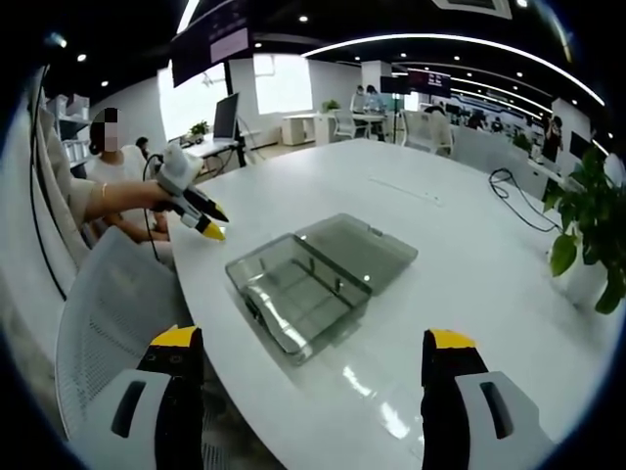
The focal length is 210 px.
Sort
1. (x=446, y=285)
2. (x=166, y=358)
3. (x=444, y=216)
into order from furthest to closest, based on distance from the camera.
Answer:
(x=444, y=216) > (x=446, y=285) > (x=166, y=358)

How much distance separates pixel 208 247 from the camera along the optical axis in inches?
15.02

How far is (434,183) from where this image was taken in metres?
0.57

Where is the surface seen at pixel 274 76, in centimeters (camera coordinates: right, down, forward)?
(-97.6, -404.5, 391.8)

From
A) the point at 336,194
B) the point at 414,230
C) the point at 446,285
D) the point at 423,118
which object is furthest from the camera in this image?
the point at 423,118

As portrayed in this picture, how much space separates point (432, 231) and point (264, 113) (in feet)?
16.94

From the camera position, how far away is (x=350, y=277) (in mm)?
243

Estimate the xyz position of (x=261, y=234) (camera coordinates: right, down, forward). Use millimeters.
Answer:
(-103, -10, 401)

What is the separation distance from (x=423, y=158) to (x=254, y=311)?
971mm

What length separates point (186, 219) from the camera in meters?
0.32

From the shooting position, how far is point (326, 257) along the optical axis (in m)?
0.27

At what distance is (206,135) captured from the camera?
107.34 inches

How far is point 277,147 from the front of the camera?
4.49 m

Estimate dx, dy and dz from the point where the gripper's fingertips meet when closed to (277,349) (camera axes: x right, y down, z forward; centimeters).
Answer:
(-4.6, 6.5, 8.8)

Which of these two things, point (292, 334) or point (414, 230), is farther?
point (414, 230)

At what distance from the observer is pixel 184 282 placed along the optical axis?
0.30m

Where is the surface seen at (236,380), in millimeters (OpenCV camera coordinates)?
(-86, 157, 179)

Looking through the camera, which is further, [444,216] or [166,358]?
[444,216]

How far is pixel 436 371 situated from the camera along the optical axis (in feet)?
0.22

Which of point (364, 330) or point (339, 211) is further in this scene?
point (339, 211)

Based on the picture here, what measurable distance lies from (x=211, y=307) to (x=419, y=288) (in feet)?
0.99

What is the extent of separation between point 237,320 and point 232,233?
21.9cm

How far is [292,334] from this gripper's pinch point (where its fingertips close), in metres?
0.12

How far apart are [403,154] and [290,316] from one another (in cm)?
92.6

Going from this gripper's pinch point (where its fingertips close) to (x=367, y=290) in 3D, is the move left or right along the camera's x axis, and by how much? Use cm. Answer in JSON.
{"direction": "right", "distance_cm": 5.8}

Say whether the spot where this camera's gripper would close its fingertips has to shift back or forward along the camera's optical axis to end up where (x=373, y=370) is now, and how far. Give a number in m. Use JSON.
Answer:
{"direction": "forward", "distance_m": 0.058}

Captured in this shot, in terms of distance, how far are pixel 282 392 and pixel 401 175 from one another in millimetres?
667
